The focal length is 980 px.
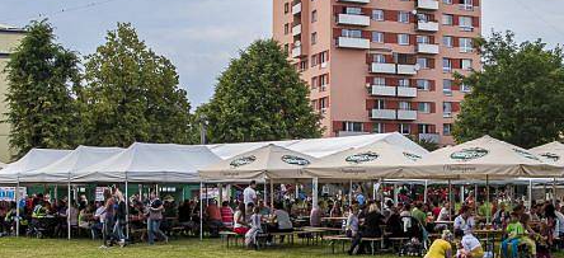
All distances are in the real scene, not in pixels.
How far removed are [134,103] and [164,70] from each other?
9.15 feet

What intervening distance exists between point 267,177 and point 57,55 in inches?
1145

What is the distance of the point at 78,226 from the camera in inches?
1154

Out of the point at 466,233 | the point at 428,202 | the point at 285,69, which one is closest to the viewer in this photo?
the point at 466,233

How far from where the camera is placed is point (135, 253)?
22.7m

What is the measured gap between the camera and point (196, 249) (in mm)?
23673

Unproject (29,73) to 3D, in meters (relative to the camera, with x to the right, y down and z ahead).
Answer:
(-12.57, -2.81, 50.36)

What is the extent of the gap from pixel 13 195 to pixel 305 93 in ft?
71.9

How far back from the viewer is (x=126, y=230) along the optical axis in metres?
26.1

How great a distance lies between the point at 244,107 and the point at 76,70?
1084cm

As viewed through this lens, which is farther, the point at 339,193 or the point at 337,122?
the point at 337,122

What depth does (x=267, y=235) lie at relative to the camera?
24.0 m

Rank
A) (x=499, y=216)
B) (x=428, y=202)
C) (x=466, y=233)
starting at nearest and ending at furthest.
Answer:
(x=466, y=233), (x=499, y=216), (x=428, y=202)

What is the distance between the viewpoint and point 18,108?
49898 mm

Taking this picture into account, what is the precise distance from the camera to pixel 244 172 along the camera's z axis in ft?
80.2

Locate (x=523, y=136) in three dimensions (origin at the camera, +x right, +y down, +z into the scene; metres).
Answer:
(12.36, 0.40, 49.55)

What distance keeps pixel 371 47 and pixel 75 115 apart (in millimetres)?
34083

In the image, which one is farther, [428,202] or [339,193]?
[339,193]

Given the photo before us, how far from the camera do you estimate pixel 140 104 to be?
51402mm

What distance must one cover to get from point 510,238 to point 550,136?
31.1 m

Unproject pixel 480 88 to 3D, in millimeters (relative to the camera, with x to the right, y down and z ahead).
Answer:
(10405, -2126, 50918)

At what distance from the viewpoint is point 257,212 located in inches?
957

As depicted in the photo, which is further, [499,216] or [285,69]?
[285,69]
